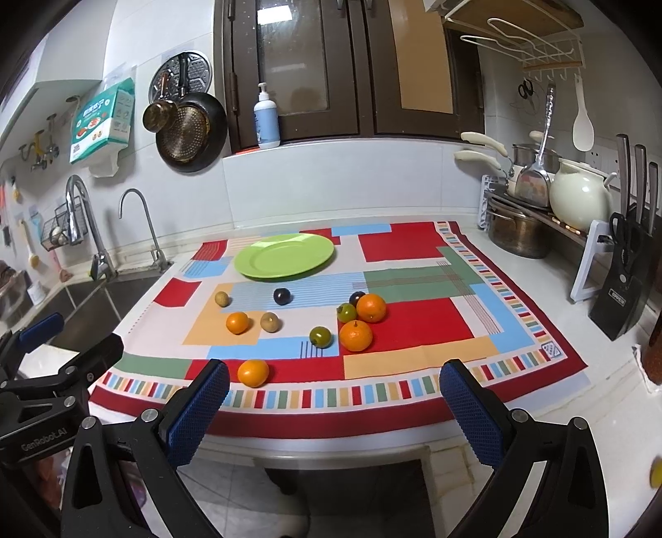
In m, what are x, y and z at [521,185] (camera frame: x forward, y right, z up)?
(0.441, 0.432, 0.230)

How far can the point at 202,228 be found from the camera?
0.661 meters

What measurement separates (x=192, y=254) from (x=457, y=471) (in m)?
0.766

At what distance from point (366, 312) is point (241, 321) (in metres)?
0.176

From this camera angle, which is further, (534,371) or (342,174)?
(342,174)

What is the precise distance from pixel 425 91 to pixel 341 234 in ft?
1.640

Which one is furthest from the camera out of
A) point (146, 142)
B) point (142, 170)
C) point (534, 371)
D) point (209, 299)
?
point (142, 170)

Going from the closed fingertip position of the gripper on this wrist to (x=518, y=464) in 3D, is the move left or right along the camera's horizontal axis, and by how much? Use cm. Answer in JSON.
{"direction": "right", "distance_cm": 4.8}

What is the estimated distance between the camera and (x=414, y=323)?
345mm

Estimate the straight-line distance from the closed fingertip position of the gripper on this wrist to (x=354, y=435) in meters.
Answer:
0.135

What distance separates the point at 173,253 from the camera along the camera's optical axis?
670 millimetres

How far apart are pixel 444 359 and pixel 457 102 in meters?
0.713

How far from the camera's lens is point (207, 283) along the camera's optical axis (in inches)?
19.26

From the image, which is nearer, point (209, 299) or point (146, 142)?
point (209, 299)

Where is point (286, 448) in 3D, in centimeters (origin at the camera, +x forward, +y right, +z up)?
(20.1, -4.6, -15.4)

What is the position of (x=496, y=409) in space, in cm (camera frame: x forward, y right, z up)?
(6.6, 5.5, -4.2)

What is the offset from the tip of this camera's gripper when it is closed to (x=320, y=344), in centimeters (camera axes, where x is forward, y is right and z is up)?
(18.1, -2.0, -3.9)

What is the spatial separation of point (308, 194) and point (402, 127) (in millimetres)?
329

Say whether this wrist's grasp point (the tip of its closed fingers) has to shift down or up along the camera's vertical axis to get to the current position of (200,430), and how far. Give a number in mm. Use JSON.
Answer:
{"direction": "down", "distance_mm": 18}

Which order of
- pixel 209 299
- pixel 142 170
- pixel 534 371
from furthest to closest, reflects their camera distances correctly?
pixel 142 170 > pixel 209 299 > pixel 534 371

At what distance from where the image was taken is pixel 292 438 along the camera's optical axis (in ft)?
0.694

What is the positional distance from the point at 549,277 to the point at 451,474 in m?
0.488

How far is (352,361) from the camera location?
11.65 inches

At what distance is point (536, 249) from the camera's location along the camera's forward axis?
0.475 m

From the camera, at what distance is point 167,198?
1.977 ft

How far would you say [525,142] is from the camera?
19.74 inches

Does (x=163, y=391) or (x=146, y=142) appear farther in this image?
(x=146, y=142)
